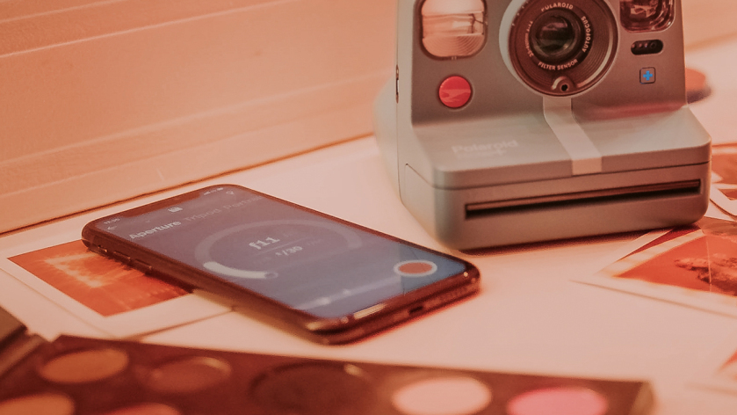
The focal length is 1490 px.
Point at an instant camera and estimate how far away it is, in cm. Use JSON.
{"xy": [542, 100], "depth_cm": 56.5}
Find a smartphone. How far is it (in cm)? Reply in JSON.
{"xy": [283, 261], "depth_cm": 51.8}
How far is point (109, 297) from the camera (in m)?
0.51
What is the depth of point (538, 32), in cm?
56.3
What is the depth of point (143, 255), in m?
0.53
